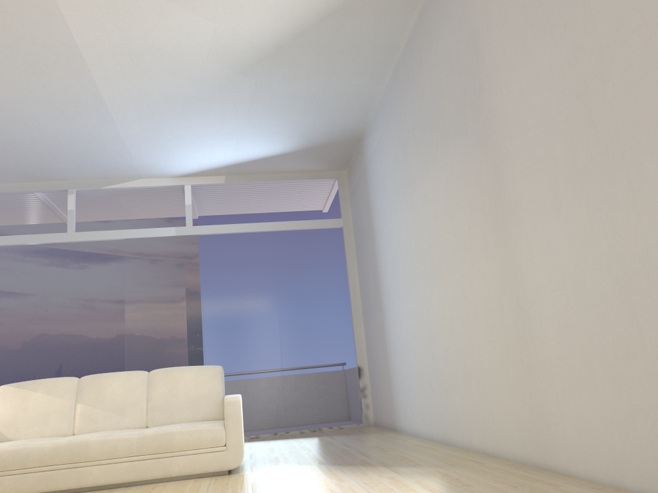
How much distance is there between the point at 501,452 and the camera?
12.3 ft

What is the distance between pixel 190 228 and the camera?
7.82m

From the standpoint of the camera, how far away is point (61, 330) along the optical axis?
39.6ft

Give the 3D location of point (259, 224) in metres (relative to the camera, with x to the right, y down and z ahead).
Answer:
(-0.97, -0.30, 7.97)

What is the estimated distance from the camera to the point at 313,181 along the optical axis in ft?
27.3

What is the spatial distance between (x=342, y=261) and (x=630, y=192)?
5765 mm

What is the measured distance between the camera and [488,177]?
3.71 metres

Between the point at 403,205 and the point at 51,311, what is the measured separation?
935cm

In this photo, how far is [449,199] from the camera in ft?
14.4

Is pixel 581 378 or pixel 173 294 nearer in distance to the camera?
pixel 581 378

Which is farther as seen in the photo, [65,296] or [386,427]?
[65,296]

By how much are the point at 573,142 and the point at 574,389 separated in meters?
1.24

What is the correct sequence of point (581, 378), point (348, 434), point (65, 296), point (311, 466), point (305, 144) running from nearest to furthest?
point (581, 378) < point (311, 466) < point (348, 434) < point (305, 144) < point (65, 296)

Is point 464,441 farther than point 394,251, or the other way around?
point 394,251

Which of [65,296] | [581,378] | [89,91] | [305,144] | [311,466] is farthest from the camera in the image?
[65,296]

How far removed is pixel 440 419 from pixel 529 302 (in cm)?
201

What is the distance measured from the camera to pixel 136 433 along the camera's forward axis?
4226 mm

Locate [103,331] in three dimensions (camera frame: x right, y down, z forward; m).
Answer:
(-5.04, 1.91, 12.75)

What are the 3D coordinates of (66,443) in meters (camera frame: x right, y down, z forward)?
(-1.90, 1.42, 4.12)

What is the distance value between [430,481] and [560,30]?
97.7 inches

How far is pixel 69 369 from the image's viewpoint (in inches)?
473

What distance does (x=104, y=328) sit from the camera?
12.8 meters

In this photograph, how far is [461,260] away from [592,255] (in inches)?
62.8
